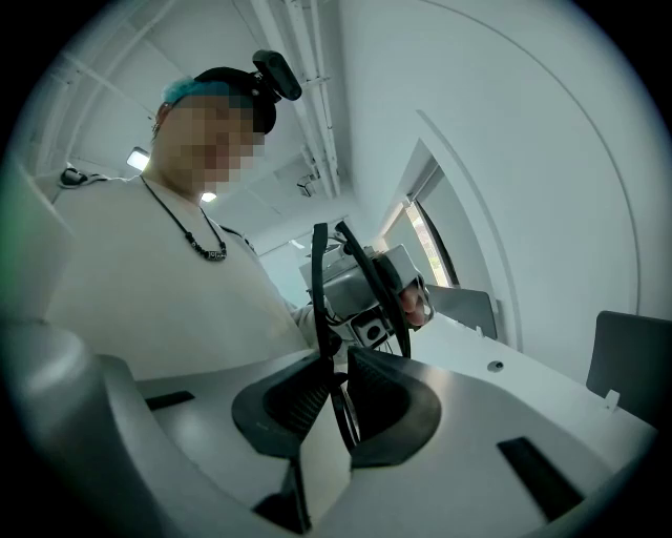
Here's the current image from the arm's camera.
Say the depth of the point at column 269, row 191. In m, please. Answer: Looks like 2.615 m.
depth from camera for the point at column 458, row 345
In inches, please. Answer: Maybe 25.8 in.
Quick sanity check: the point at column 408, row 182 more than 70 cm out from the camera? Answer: Yep.
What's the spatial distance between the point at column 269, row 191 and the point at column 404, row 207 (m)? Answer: It's about 2.397 m.
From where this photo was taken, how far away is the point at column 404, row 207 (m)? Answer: Looks like 1.509 m.
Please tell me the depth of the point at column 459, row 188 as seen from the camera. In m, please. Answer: Around 0.538 m.
